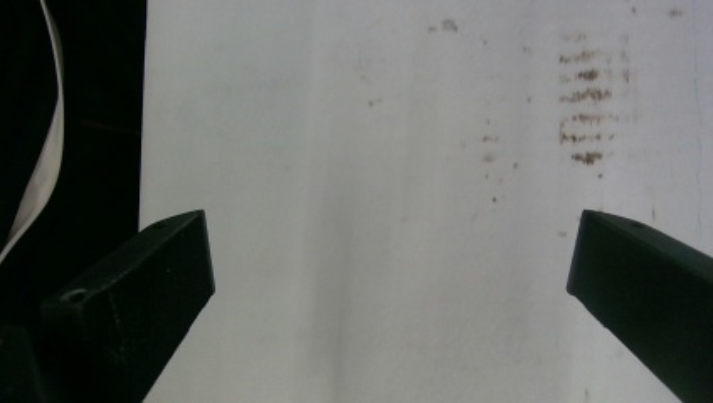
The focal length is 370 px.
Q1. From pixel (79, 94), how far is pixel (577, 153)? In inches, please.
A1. 13.2

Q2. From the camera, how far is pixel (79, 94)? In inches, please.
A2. 10.5

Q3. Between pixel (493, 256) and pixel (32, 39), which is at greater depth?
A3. pixel (32, 39)

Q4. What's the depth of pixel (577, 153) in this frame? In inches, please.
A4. 7.7

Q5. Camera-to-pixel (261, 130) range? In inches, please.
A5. 7.6

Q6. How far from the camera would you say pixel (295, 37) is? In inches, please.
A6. 7.7

